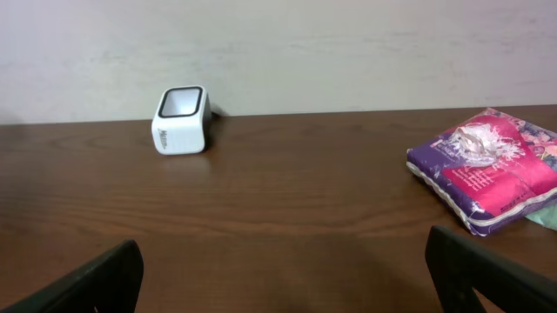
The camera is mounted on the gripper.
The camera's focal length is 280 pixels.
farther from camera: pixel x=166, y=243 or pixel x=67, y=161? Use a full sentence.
Out of pixel x=166, y=243 and pixel x=67, y=161, the one further from the camera is pixel x=67, y=161.
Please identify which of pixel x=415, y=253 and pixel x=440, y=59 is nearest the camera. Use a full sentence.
Depth-wise, of pixel x=415, y=253 and pixel x=440, y=59, the nearer is pixel x=415, y=253.
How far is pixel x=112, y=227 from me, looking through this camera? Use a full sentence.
The range from the camera to pixel x=112, y=227 is 35.2 cm.
